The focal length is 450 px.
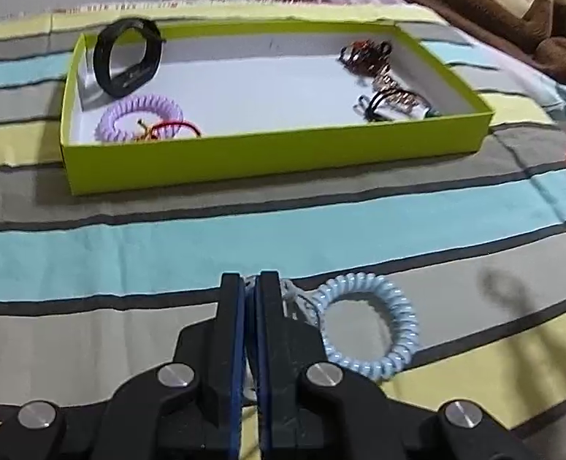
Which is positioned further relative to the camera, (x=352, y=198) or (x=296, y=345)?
(x=352, y=198)

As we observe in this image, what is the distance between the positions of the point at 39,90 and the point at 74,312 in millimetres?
202

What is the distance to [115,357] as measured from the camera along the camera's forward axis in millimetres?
174

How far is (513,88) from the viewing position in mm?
384

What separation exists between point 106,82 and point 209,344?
9.93 inches

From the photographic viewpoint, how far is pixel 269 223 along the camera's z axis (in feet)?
0.78

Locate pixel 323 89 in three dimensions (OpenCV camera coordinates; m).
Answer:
(0.033, -0.107, 0.333)

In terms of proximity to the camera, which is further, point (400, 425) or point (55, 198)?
point (55, 198)

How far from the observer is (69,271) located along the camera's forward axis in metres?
0.20

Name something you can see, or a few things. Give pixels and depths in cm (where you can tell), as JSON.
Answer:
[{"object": "purple spiral tie", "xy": [141, 120]}, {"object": "lime green tray", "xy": [276, 164], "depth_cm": 25.3}, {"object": "black band", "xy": [130, 58]}, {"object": "light blue spiral hair tie", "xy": [364, 328]}]

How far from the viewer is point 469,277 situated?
228 mm

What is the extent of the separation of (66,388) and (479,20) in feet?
2.48

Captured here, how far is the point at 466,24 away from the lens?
2.037 ft

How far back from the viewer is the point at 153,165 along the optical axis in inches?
8.96

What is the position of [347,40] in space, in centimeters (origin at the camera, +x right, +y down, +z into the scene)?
(6.0, -16.6, 37.1)

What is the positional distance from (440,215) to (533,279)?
0.229 feet

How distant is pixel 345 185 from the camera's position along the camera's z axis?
0.865ft
